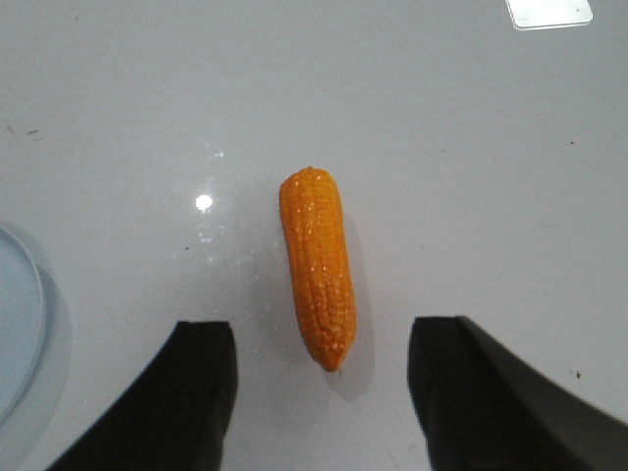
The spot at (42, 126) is 0.000 metres above the table.
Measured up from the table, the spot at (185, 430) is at 0.251 metres.
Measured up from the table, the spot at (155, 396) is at 0.245 metres.
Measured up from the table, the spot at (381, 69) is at 0.000 metres.
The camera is 0.332 metres above the table.
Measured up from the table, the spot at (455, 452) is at 0.245 metres.
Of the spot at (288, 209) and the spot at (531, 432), the spot at (288, 209) is lower.
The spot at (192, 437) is 0.252 metres above the table.
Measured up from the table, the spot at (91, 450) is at 0.256 metres.
